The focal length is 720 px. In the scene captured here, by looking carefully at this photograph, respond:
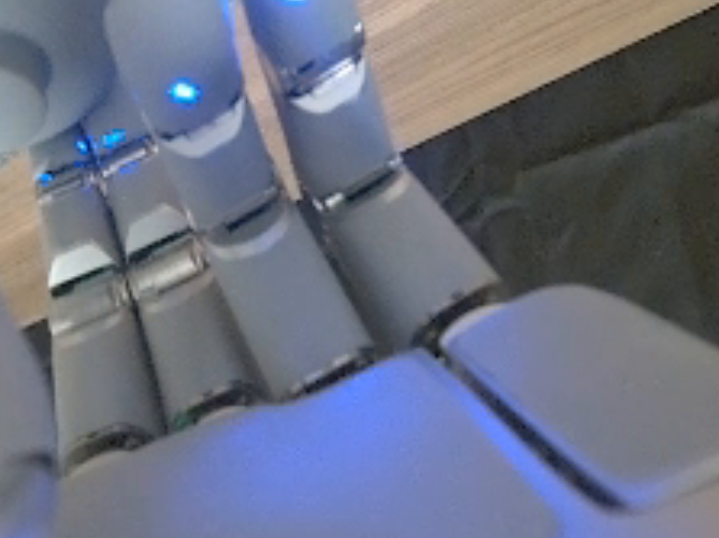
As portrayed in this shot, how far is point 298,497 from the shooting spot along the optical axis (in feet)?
0.224

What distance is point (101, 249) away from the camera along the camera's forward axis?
0.421ft

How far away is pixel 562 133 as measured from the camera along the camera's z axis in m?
0.514

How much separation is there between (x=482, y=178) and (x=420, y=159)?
0.047 meters

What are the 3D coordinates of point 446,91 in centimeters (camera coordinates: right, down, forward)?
(5.1, -10.6, 48.6)

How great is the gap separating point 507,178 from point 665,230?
3.87 inches

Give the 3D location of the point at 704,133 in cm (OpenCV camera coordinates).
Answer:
(19.5, -7.5, 48.0)

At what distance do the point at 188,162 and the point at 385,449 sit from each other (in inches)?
2.09

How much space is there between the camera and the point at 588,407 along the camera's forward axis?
7.2 centimetres

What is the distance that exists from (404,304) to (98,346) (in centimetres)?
5.2

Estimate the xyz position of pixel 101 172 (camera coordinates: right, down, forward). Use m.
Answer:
(-0.053, -0.018, 0.138)

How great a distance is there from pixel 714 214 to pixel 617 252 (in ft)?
0.174

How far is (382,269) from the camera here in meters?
0.105

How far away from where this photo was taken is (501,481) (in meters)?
0.068

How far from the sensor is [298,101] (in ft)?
0.356

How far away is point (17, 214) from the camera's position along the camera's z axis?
468mm

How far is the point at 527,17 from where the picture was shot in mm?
429
